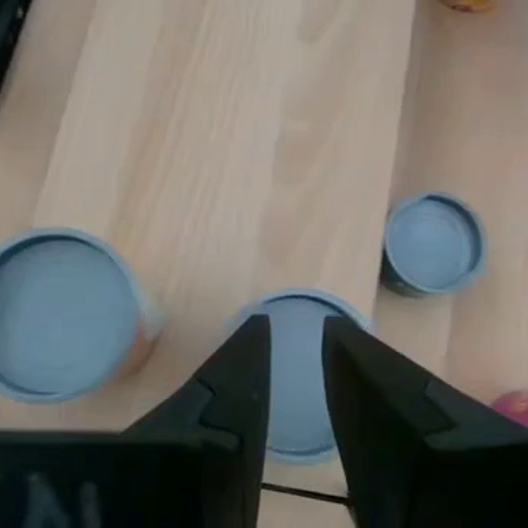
| forward distance from the gripper tips along the gripper's axis to the blue-topped tin can located at <292, 365> | 2.6 inches. |
| the blue-topped tin can located at <292, 365> above/below tool axis (wrist cam) | Down: 1.9 inches. |
